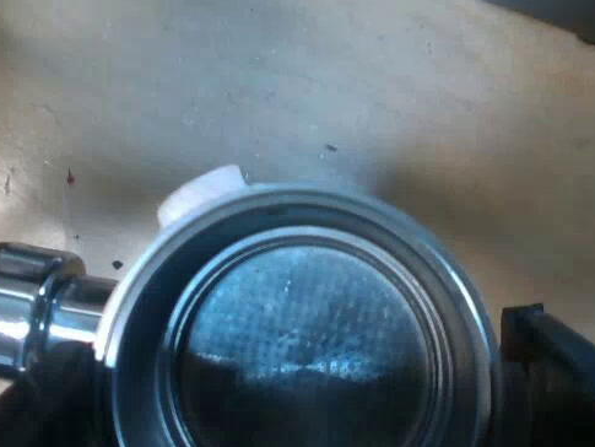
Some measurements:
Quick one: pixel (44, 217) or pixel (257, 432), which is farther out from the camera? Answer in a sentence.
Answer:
Pixel (44, 217) is further.
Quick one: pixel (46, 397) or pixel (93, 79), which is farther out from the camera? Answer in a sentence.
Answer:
Pixel (93, 79) is further.
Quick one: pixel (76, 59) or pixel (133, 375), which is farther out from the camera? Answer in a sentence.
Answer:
Pixel (76, 59) is further.
